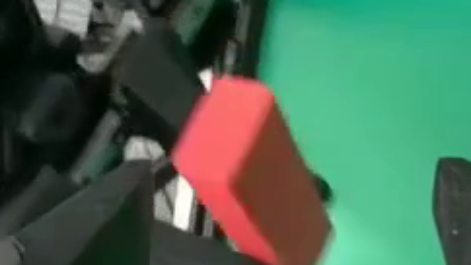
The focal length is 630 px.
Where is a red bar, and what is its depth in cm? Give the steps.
Location: (257, 186)
Edges: (214, 220), (299, 155)
Size in the image = sqrt((299 - 214)^2 + (220 - 155)^2) = 107 px
Actual size: about 2.6 cm
Depth = focal length * actual size / size in the image = 630 * 2.6 / 107 = 15.3 cm
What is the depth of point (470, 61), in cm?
30.2
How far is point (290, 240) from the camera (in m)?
0.165
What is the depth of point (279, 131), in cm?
14.6
